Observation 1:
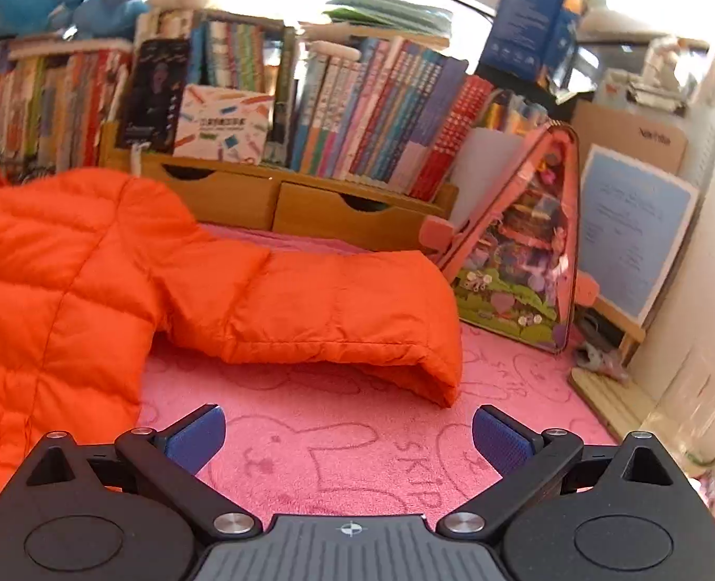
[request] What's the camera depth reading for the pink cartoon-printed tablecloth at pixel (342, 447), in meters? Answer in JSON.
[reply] {"value_m": 0.215}
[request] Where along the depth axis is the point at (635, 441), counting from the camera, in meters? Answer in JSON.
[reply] {"value_m": 0.073}
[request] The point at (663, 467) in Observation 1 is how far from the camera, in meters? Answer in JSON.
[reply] {"value_m": 0.061}
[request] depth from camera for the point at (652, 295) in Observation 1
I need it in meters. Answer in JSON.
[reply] {"value_m": 0.372}
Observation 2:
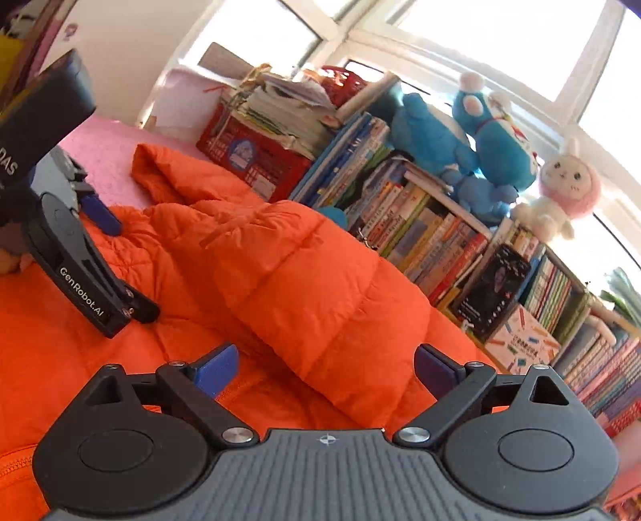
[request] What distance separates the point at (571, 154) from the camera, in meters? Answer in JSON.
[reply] {"value_m": 0.446}
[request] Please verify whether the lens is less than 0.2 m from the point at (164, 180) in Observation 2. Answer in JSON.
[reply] {"value": false}
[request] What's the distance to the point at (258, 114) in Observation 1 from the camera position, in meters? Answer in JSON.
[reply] {"value_m": 0.449}
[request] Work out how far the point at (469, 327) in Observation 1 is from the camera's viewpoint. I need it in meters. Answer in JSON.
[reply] {"value_m": 0.414}
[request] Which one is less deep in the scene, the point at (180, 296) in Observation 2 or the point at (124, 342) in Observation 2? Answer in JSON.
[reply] {"value": "point at (124, 342) in Observation 2"}
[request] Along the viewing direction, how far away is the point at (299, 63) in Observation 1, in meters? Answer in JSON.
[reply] {"value_m": 0.472}
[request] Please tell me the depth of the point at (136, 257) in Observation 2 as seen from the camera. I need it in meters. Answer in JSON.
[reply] {"value_m": 0.213}
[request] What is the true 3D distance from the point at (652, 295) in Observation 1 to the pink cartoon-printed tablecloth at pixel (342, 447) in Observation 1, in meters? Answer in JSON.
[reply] {"value_m": 0.405}
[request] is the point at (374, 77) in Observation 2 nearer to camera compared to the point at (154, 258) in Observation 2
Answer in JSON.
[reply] {"value": false}
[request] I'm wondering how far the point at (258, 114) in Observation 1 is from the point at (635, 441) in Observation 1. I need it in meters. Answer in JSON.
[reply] {"value_m": 0.495}
